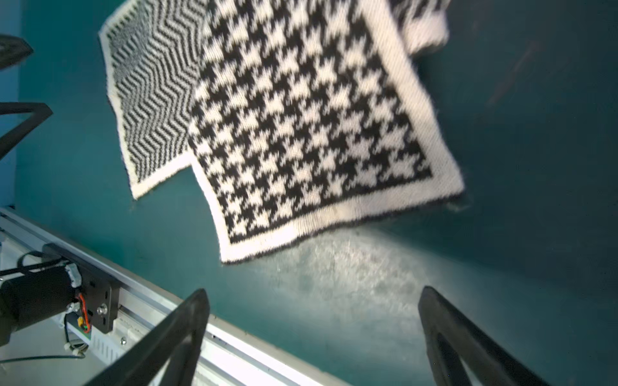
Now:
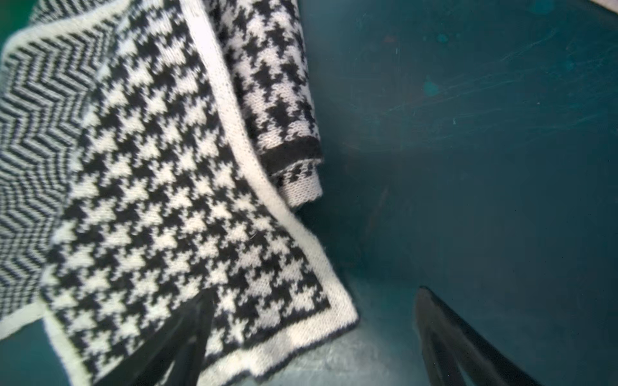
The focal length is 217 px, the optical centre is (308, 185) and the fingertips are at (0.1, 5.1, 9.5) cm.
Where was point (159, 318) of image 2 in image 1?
[269, 172]
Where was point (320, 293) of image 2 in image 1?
[422, 162]
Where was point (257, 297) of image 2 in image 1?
[356, 159]
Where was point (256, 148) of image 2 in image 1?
out of view
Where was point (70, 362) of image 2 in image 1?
[209, 195]
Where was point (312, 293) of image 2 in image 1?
[413, 161]
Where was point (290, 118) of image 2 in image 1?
out of view
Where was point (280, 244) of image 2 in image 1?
[384, 110]
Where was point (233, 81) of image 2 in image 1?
out of view
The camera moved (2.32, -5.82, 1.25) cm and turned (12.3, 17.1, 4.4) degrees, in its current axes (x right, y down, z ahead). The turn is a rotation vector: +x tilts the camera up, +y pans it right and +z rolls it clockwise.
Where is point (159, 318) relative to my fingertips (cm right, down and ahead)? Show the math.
In image 1: (269, 172)
Lens distortion: small, but non-square pixels can throw off triangulation
Depth ≈ 16.1 cm
Right of the camera ≈ -11.1 cm
Down from the camera ≈ 9.3 cm
Offset = (right, down, depth) - fingertips = (-11.1, 9.3, 16.1) - (0.1, 5.1, 9.5) = (-11.2, 4.2, 6.6) cm
Between the fingers? no
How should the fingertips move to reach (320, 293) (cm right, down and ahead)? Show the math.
In image 1: (422, 162)
Lens distortion: small, but non-square pixels can throw off triangulation
Depth ≈ 15.7 cm
Right of the camera ≈ 0.9 cm
Down from the camera ≈ 7.3 cm
Offset = (right, down, depth) - fingertips = (0.9, 7.3, 15.7) - (0.1, 5.1, 9.5) = (0.8, 2.2, 6.2) cm
Between the fingers? no
